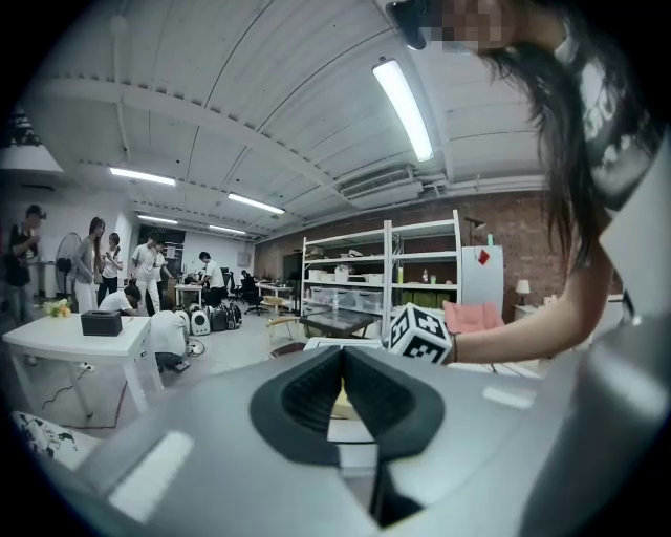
### What's the camera depth reading for the spot at (293, 180)? In m, please.
Around 2.87 meters.

### Is the spot at (339, 224) farther from the camera than the spot at (417, 179), or is it the other way around?
The spot at (339, 224).

### Straight-line distance, the spot at (417, 179) to the spot at (339, 224)? In m, please.
Around 2.14 meters.

### The spot at (472, 177) — depth? In m, please.
Around 2.22 meters.

### Can you see whether the spot at (276, 174) or the spot at (294, 200) is farther from the camera?
The spot at (294, 200).

